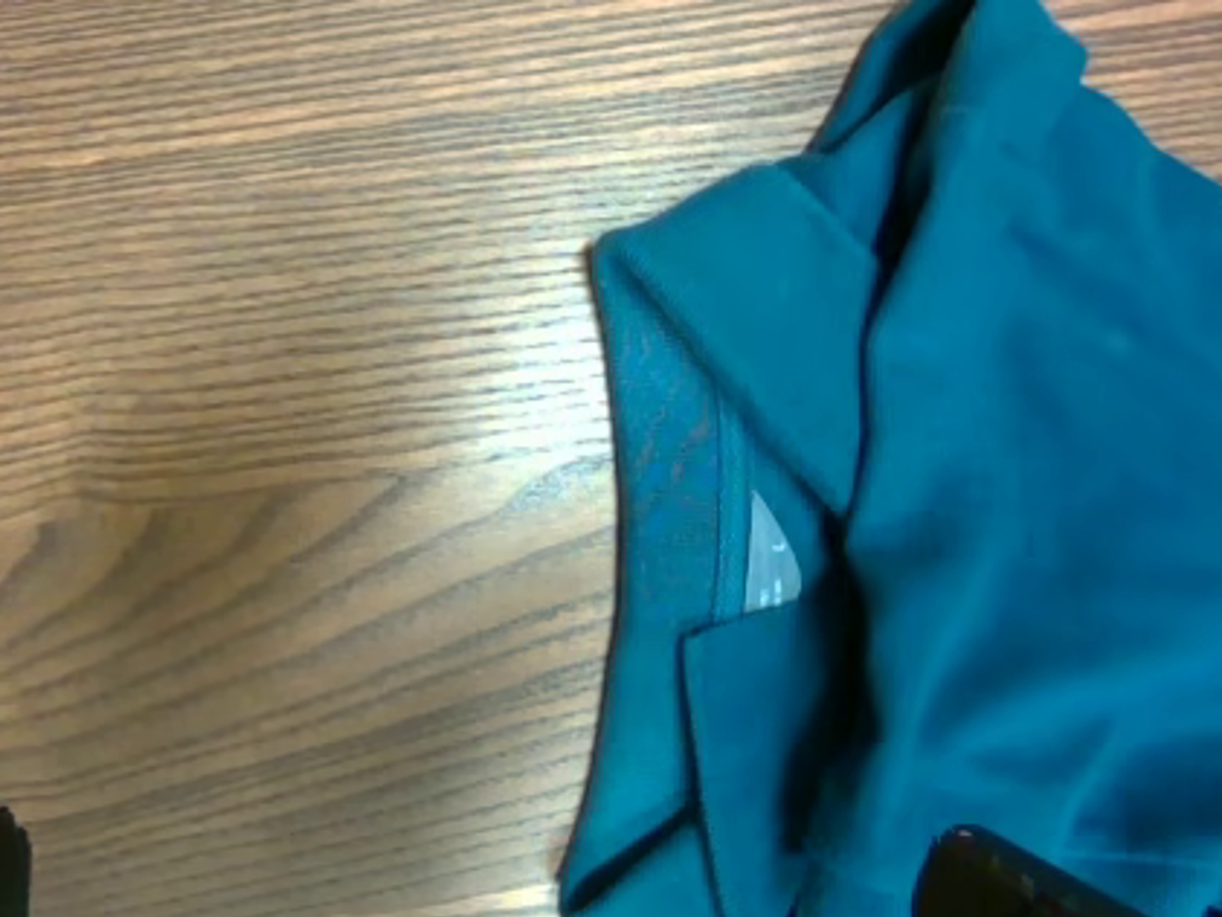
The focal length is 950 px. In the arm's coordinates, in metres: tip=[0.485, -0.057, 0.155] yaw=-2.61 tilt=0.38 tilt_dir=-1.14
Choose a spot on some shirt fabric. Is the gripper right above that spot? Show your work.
Shirt fabric: at (982, 346)
Going straight down, the gripper lands at: (452, 601)
Offset right in the image ≈ 0.131 m
Offset up in the image ≈ 0.068 m
Image right, in the arm's axes = (cos(yaw), sin(yaw)) = (cos(-2.61), sin(-2.61)) = (-0.862, -0.507)
Image up, in the arm's axes = (-sin(yaw), cos(yaw)) = (0.507, -0.862)
Move = offset right · image right + offset up · image up = 0.131 · (-0.862, -0.507) + 0.068 · (0.507, -0.862) = (-0.078, -0.125) m
Target = tip + move = (0.485, -0.057) + (-0.078, -0.125) = (0.407, -0.182) m
Distance to move = √((-0.078)² + (-0.125)²) = 0.147 m
Lined up (within 0.02 m)? 0.147 ≥ 0.02, so no
